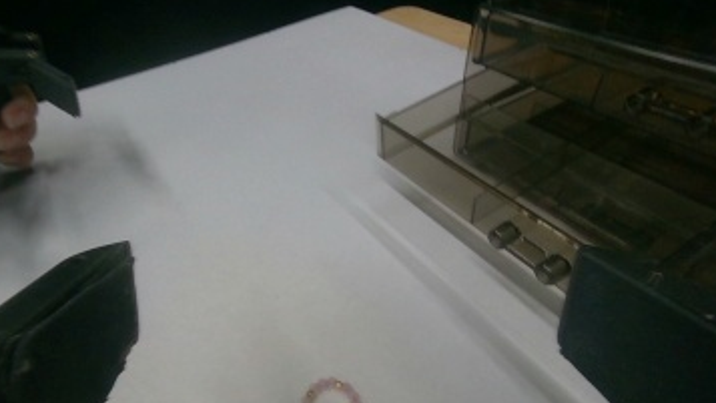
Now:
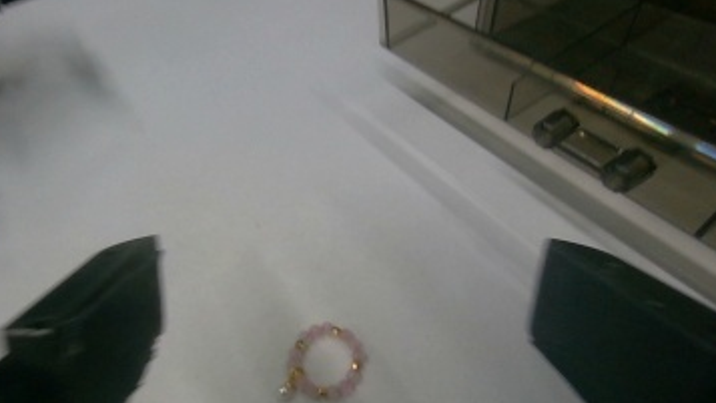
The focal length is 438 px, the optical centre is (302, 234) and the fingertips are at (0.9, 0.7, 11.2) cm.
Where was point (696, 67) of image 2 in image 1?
[610, 191]
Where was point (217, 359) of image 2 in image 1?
out of view
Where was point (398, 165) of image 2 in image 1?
[390, 251]
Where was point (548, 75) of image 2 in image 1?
[498, 195]
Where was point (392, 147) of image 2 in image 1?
[385, 236]
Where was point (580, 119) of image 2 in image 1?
[521, 230]
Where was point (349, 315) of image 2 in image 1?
[350, 372]
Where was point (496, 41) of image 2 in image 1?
[460, 166]
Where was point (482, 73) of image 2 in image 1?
[452, 187]
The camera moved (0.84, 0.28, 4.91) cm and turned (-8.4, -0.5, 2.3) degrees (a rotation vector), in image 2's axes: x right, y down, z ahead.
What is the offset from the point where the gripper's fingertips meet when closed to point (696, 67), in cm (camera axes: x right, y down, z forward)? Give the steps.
Same point in image 1: (610, 191)
Lens distortion: small
Corrected for the turn = (610, 191) rotated by (8.4, 0.5, -2.3) degrees = (621, 111)
Parallax in x = 621 - 696 = -75 px
Pixels from centre = 621 - 302 = 319 px
Depth = (focal length * move right - pixels from centre * move ahead) / parallax = (438 * 0.84 - 319 * 4.91) / (-75) = (367.92 - 1566.29) / (-75) = -1198.37 / (-75) = 16.0 cm
Right of the camera: about 14.6 cm
Down from the camera: about -6.2 cm
Offset = (right, down, depth) - fingertips = (14.6, -6.2, 16.0) - (0.9, 0.7, 11.2) = (13.7, -6.9, 4.8) cm
Between the fingers? no
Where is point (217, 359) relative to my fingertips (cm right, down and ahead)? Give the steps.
Same point in image 1: out of view, so can't triangulate
Depth by eye: about 16.0 cm
Right of the camera = (x - centre x) * depth / focal length = (217 - 302) * 16.0 / 438 = -3.1 cm
Down from the camera = (y - centre y) * depth / focal length = (359 - 234) * 16.0 / 438 = 4.6 cm
Offset = (right, down, depth) - fingertips = (-3.1, 4.6, 16.0) - (0.9, 0.7, 11.2) = (-4.0, 3.9, 4.8) cm
Between the fingers? no
